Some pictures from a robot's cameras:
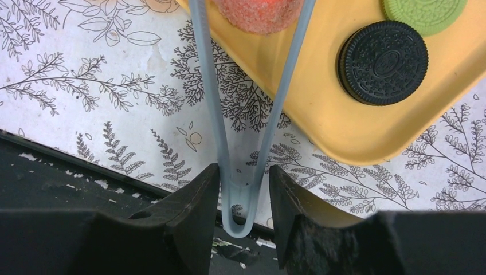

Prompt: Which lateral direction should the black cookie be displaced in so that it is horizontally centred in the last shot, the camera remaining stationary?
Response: Left.

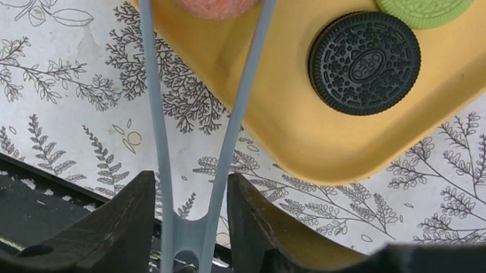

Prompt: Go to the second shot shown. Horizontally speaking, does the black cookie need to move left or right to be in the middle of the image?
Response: Left.

